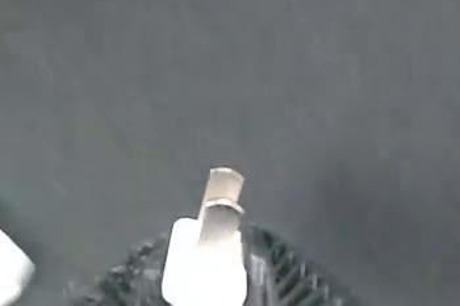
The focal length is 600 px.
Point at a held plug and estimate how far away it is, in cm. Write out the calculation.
Location: (201, 292)
Edge pixels: (162, 289), (246, 291)
Size in the image = √((246 − 162)² + (291 − 289)²) = 84 px
Physical size ≈ 1.6 cm
Depth = focal length × physical size / size in the image = 600 × 1.6 / 84 = 11.4 cm
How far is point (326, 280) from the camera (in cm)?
11.0
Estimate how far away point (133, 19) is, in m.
0.179
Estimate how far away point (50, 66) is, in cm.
17.9
